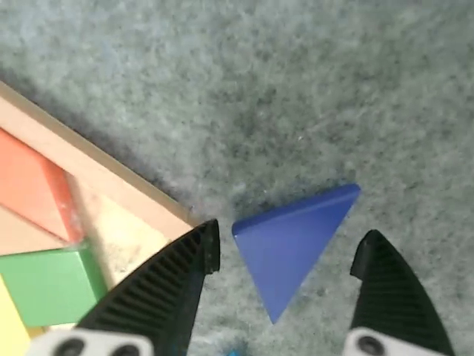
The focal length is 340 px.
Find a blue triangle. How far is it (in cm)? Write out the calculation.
Location: (282, 241)
Endpoints: (257, 215), (319, 256)
Size in the image = sqrt((319 - 257)^2 + (256 - 215)^2) = 74 px
Physical size: about 2.8 cm
Depth = focal length * physical size / size in the image = 340 * 2.8 / 74 = 12.9 cm
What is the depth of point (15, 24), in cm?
10.8
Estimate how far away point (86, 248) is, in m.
0.13
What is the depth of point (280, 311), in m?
0.14
